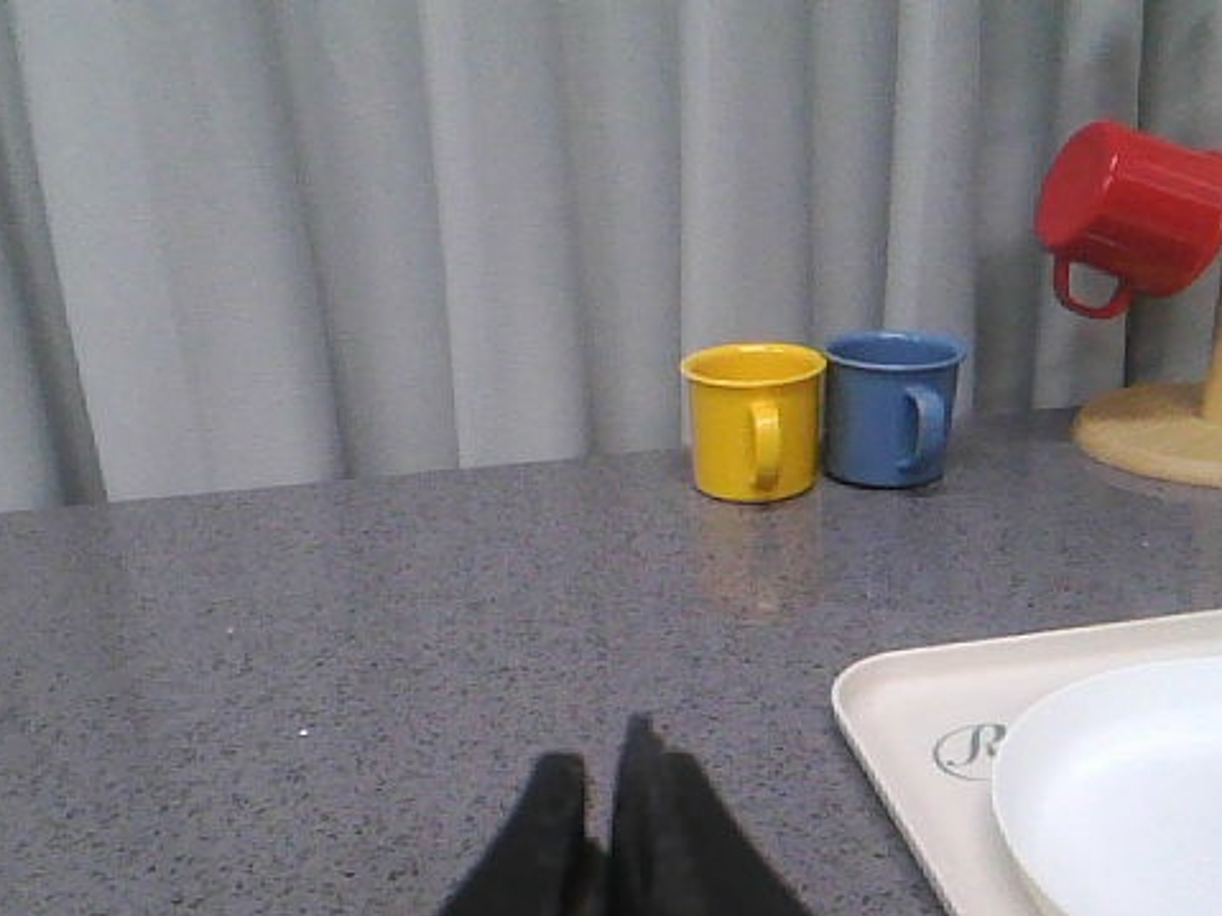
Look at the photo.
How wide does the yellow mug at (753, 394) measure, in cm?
About 6.5 cm across.

